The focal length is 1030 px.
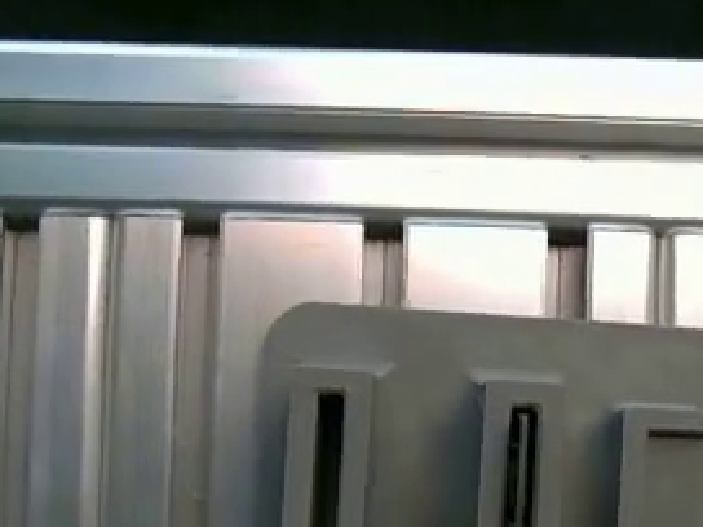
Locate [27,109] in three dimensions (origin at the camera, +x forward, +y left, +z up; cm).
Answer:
(23.1, 7.0, 3.3)

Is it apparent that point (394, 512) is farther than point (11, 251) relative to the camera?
No

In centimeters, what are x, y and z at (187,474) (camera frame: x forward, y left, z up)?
(21.7, 3.5, -4.5)

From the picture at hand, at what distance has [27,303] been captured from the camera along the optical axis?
226mm

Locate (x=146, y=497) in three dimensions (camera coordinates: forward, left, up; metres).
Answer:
(0.217, 0.044, -0.050)

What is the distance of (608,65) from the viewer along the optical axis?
226 mm

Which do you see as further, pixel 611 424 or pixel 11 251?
pixel 11 251

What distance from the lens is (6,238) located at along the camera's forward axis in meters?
0.23

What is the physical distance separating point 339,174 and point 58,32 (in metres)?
0.97

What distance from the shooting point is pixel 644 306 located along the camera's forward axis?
0.714 feet

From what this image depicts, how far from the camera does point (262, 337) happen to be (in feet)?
0.72

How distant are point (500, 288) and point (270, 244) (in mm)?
50

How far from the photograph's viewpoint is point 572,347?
21.1 cm

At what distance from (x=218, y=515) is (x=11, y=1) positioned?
102.6cm

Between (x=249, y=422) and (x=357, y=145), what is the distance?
0.212ft

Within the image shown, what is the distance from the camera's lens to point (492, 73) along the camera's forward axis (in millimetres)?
227

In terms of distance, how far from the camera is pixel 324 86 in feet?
0.75

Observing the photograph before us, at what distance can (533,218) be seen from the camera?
0.729ft

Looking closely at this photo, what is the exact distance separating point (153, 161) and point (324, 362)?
0.06 meters

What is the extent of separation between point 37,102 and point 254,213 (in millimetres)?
53
